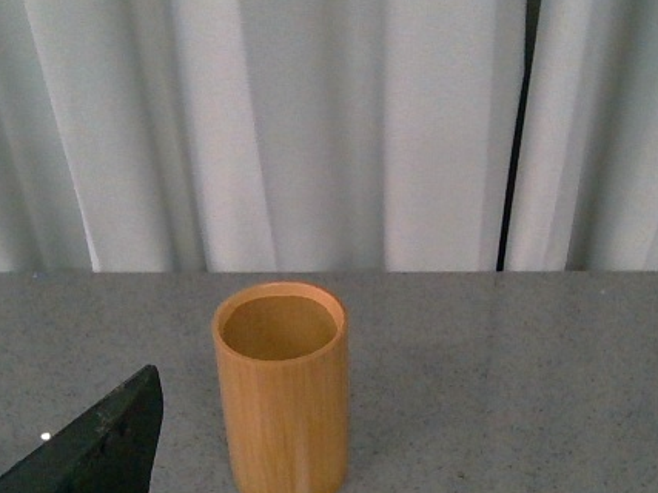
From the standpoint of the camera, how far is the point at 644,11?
544 millimetres

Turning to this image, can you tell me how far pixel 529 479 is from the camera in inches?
16.51

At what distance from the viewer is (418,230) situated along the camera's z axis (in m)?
0.65

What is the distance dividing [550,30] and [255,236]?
13.76 inches

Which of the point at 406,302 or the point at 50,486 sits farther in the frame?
the point at 406,302

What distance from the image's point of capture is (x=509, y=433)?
45.7cm

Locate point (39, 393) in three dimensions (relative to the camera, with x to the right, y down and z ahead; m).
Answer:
(-0.241, 0.123, 0.518)

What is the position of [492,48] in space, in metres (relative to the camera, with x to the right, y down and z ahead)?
(0.143, -0.173, 0.530)

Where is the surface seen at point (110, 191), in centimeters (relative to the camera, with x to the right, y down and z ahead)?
(-22.0, -5.5, 62.7)

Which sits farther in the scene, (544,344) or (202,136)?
(202,136)

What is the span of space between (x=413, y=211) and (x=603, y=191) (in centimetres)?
20.8

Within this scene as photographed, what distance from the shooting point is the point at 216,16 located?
52.5cm

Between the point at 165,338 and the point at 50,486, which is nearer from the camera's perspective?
the point at 50,486

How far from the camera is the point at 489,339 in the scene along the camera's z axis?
55.6 cm

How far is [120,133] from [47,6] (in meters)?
0.12

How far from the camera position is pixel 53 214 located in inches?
28.26

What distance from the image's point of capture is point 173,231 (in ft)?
2.27

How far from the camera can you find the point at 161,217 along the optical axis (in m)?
0.67

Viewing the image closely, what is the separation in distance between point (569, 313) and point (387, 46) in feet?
1.01

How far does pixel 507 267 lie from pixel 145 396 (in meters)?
0.62

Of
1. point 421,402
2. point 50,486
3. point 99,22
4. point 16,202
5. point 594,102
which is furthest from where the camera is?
point 16,202

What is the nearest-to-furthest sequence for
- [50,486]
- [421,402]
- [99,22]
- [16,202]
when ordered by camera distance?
[50,486]
[421,402]
[99,22]
[16,202]

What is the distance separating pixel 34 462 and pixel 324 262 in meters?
0.61
